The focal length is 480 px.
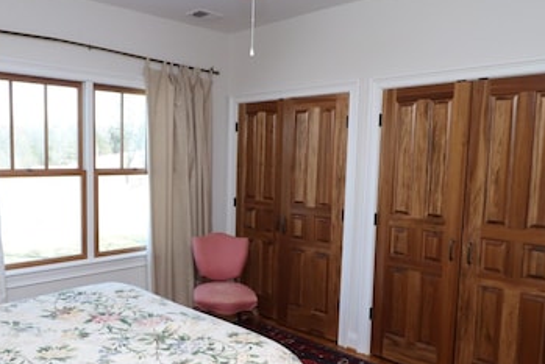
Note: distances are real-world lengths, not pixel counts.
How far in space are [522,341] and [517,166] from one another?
1082mm

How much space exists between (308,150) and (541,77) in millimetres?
1645

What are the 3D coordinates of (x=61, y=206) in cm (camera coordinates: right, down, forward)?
(-168, 19, 356)

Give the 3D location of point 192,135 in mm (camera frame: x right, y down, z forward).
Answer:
(-743, -426, 4340)

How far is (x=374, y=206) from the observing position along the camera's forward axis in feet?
12.7

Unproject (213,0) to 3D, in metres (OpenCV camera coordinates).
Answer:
(-0.48, -1.39, 3.74)

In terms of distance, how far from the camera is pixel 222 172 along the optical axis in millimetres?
4767

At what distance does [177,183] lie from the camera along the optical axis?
4198mm

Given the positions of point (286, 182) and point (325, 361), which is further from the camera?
point (286, 182)

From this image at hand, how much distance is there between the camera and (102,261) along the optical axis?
378 centimetres

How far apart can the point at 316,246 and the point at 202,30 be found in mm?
2242

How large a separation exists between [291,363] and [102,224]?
2.45m

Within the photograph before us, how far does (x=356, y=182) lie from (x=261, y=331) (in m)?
1.52

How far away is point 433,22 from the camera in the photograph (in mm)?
3593

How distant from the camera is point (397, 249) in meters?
3.76

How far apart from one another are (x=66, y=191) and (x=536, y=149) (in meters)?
3.20

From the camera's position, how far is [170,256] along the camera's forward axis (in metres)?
4.15

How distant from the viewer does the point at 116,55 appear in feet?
12.5

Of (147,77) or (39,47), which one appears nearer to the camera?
(39,47)

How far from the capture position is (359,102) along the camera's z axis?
392 centimetres

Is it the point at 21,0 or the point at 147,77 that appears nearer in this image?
the point at 21,0
